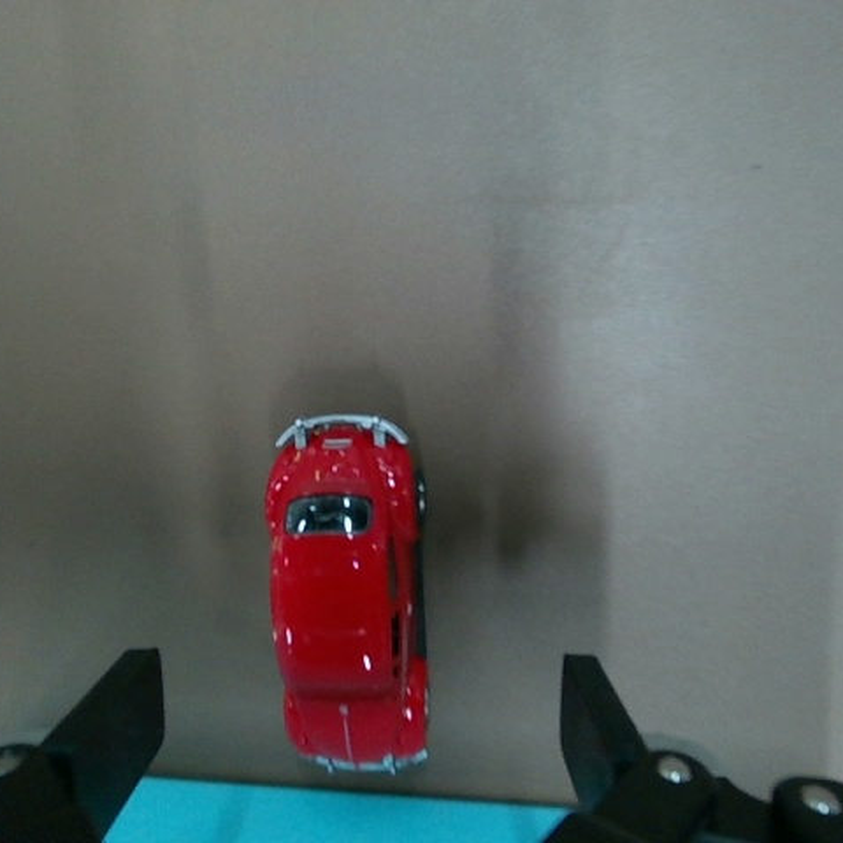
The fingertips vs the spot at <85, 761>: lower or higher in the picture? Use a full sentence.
In the picture, the fingertips appear higher than the spot at <85, 761>.
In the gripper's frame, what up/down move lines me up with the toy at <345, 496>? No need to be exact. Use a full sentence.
The gripper's vertical error to the toy at <345, 496>, expressed in its own frame, is 0.04 meters up.
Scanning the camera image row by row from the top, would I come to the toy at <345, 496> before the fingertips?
Yep.
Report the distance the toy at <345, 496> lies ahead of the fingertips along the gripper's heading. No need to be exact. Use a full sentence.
Only counting the approach direction, the toy at <345, 496> is forward of the fingertip plane by 0.03 meters.
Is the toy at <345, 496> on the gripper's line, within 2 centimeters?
Nope
